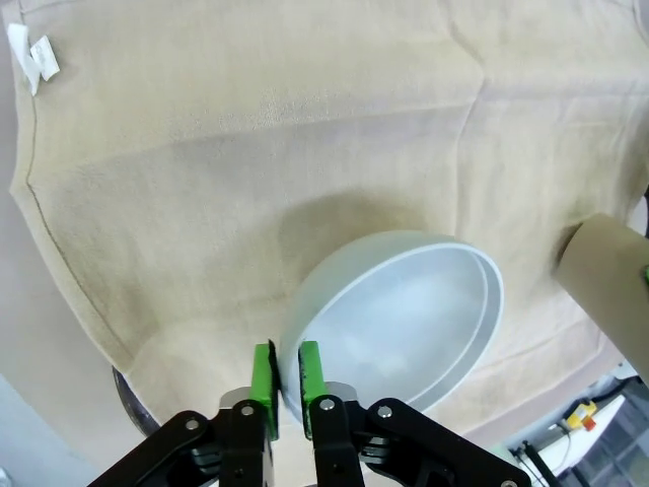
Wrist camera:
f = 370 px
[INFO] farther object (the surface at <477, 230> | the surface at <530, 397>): the surface at <530, 397>
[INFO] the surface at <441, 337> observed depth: 183 mm
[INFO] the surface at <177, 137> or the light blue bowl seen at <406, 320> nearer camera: the surface at <177, 137>
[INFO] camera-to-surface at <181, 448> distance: 86 mm
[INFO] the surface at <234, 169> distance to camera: 154 mm
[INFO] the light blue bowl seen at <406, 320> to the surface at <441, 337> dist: 24 mm
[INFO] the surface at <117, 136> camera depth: 131 mm
